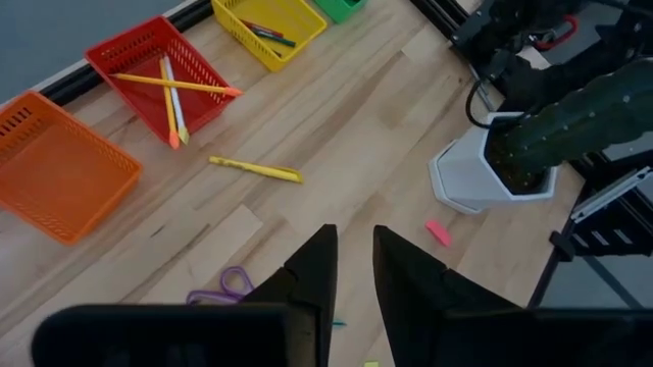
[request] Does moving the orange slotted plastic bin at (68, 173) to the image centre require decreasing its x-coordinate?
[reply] no
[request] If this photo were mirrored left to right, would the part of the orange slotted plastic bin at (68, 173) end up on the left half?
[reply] no
